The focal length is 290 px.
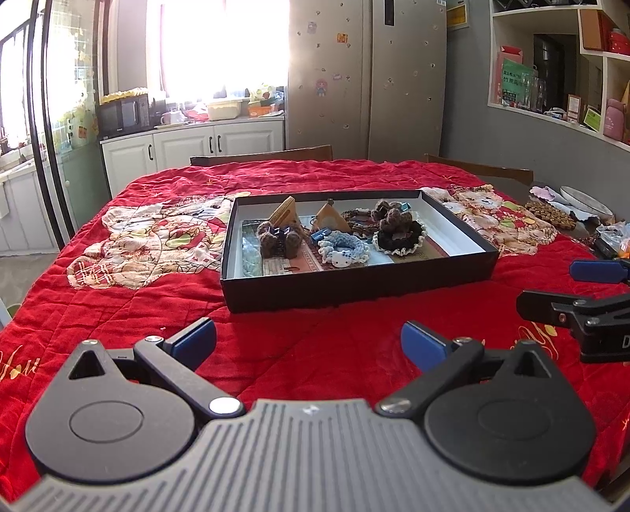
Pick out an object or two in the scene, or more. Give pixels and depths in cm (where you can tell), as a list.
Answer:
- brown crocheted scrunchie (280, 240): 34.7 cm
- red quilt (118, 299): 28.3 cm
- pale blue crocheted scrunchie (343, 250)
- cream frill (399, 236): 36.4 cm
- shallow black box (354, 281): 28.2 cm

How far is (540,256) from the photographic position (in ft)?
1.218

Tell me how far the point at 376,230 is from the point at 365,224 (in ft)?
0.135

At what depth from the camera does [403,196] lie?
1.589ft

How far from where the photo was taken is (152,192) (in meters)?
0.583

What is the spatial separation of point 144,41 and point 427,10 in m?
2.045

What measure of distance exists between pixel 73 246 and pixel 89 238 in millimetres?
33

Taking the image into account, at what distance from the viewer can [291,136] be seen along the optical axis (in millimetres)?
1483

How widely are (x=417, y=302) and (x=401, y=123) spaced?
1.479 meters

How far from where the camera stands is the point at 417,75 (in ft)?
4.452

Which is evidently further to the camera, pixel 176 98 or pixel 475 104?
pixel 176 98

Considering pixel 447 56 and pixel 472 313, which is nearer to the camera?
pixel 472 313

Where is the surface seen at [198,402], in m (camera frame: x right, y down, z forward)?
(-0.027, 0.037, 0.060)

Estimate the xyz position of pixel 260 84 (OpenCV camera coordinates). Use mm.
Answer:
(-379, -1225, 1889)

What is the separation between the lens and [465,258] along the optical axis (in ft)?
0.971

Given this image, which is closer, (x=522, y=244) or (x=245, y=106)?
(x=522, y=244)

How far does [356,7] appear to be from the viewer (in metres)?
1.136

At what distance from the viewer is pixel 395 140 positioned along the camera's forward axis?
60.46 inches
